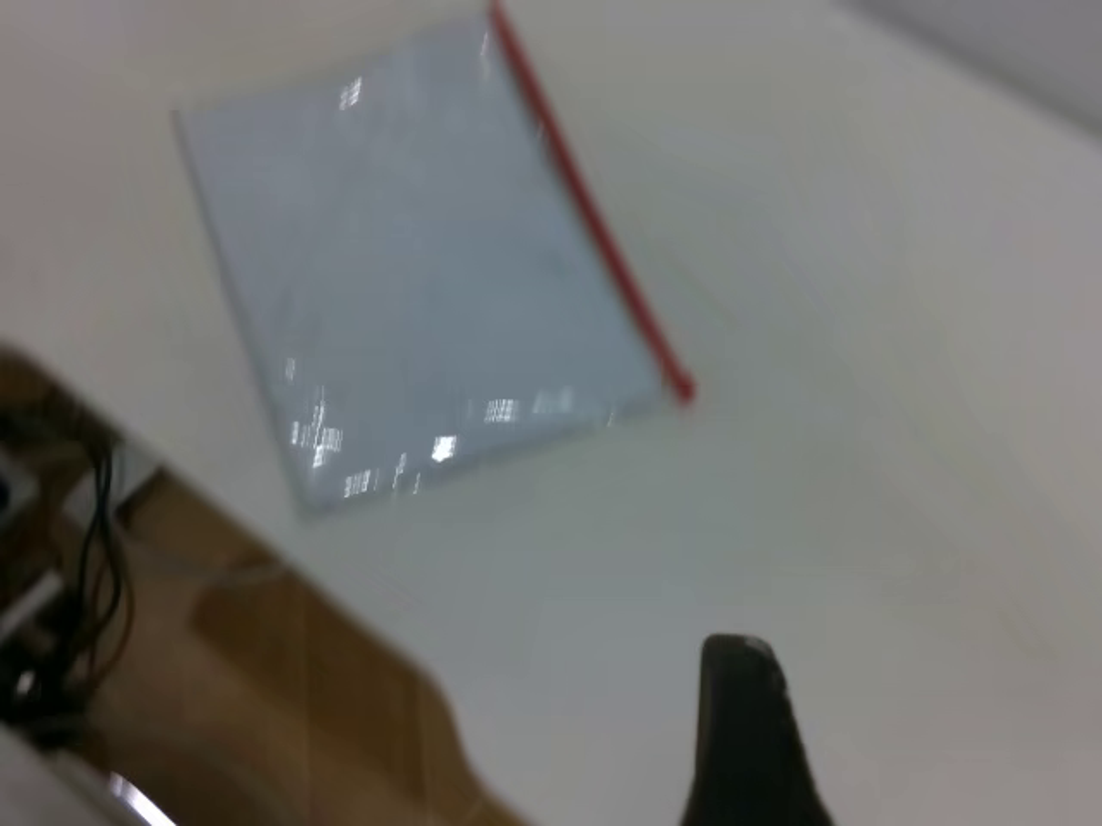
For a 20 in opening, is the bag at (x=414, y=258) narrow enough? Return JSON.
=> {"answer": true}
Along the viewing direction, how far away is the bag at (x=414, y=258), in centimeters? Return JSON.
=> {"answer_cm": 65.8}
